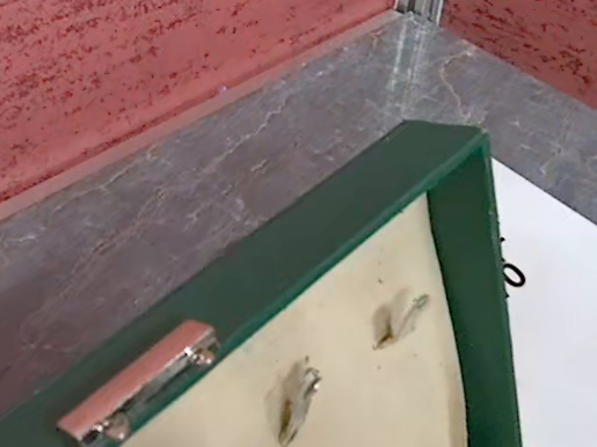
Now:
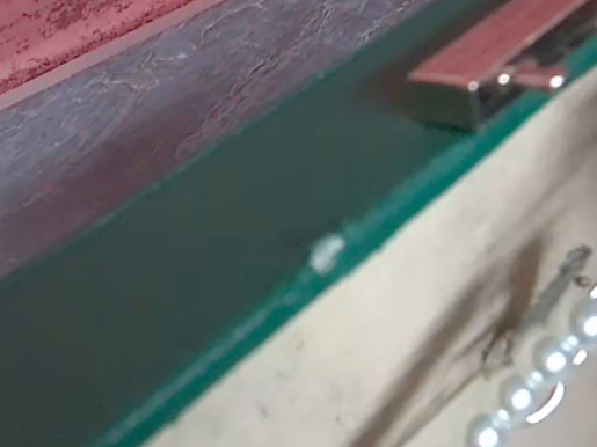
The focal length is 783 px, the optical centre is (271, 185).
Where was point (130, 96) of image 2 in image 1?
out of view
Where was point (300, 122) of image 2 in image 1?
out of view
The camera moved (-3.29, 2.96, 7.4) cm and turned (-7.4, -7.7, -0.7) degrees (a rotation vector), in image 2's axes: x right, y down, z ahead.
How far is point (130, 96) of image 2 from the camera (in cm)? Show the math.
Match in image 1: out of view, so can't triangulate
Depth ~ 39.3 cm
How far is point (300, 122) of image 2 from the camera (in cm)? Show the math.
Match in image 1: out of view, so can't triangulate
Depth ~ 7.7 cm
